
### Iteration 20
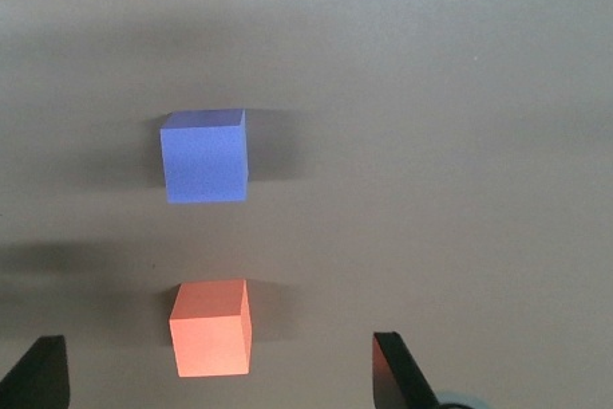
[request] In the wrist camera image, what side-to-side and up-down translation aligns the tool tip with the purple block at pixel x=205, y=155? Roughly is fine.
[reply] left: 2 centimeters; up: 3 centimeters
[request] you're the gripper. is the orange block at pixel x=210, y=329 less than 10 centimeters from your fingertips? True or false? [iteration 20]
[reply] false

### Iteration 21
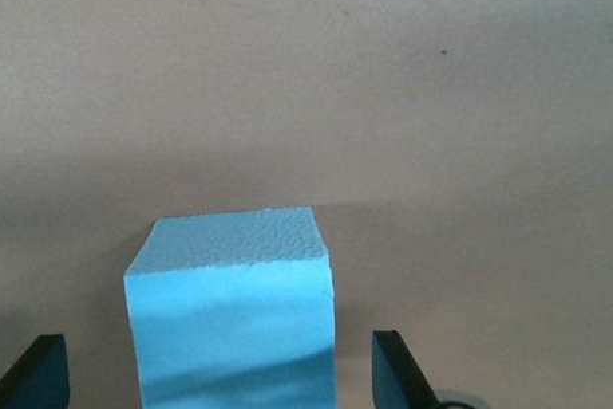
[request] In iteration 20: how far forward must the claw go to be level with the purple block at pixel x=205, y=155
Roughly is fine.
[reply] about 23 centimeters
